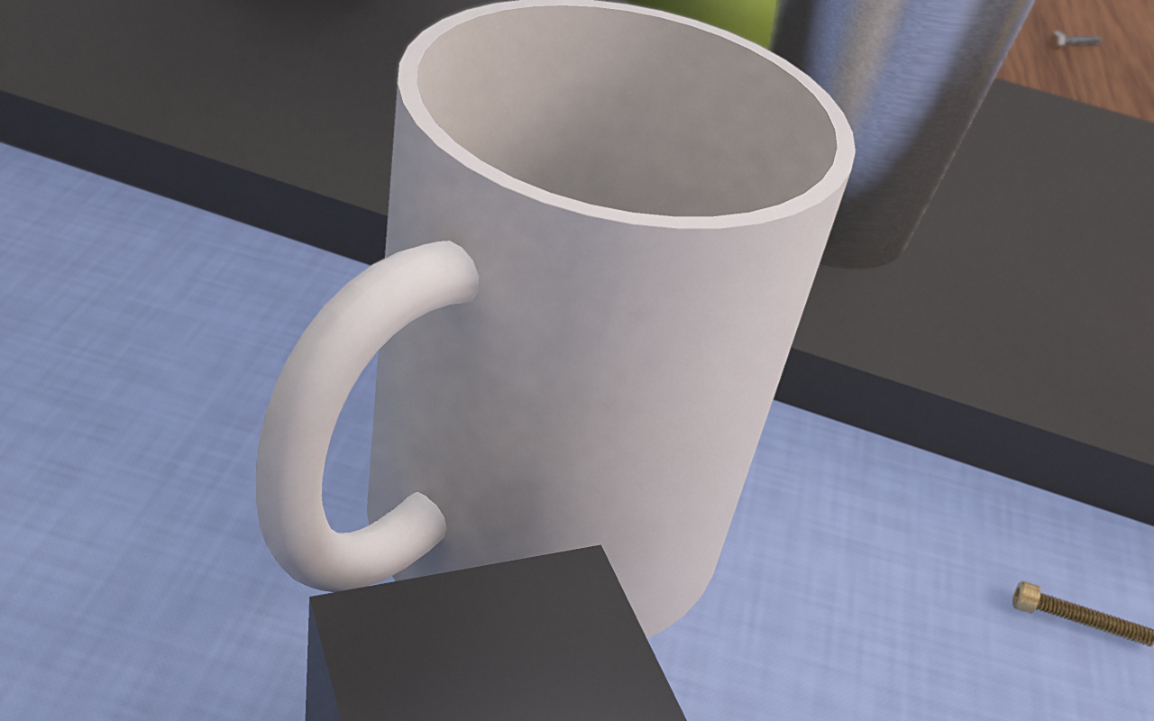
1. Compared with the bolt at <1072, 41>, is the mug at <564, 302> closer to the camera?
Yes.
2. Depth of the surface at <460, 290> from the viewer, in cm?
18.8 cm.
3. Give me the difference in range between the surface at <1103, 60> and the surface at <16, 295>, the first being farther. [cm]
21.8 cm.
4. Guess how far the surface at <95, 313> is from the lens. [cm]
29.3 cm.
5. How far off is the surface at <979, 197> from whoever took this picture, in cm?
36.9 cm.
